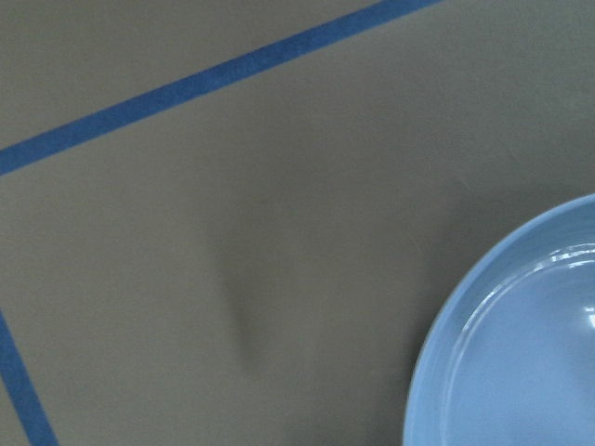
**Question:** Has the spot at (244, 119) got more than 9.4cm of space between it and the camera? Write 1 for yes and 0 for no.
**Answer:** 1

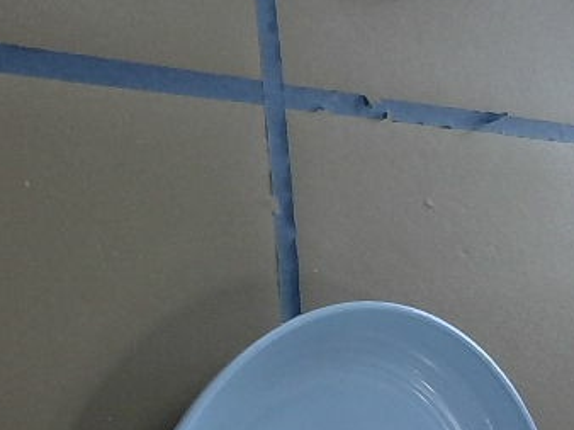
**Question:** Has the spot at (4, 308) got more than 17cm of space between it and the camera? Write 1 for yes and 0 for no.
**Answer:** 1

